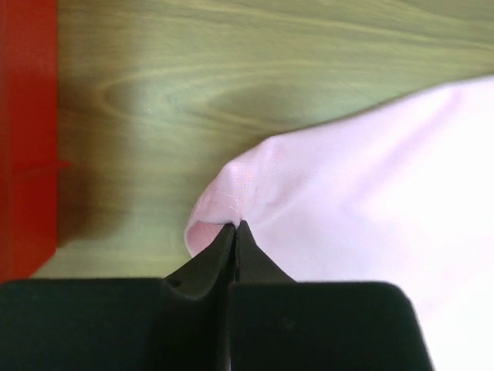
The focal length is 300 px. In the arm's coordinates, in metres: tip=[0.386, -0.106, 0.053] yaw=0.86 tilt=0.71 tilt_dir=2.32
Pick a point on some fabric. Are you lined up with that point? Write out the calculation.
Fabric: at (378, 195)
Spot straight below the gripper: (234, 218)
Gap right in the picture ≈ 0.087 m
Gap up in the picture ≈ 0.009 m
Picture right, in the arm's axes = (cos(yaw), sin(yaw)) = (cos(0.86), sin(0.86)) = (0.652, 0.758)
Picture up, in the arm's axes = (-sin(yaw), cos(yaw)) = (-0.758, 0.652)
Move = gap right * picture right + gap up * picture up = 0.087 * (0.652, 0.758) + 0.009 * (-0.758, 0.652) = (0.050, 0.072) m
Goal = tip + move = (0.386, -0.106) + (0.050, 0.072) = (0.436, -0.034) m
Length of the move = sqrt(0.050^2 + 0.072^2) = 0.088 m
Lined up (within 0.02 m)? 0.088 >= 0.02, so no
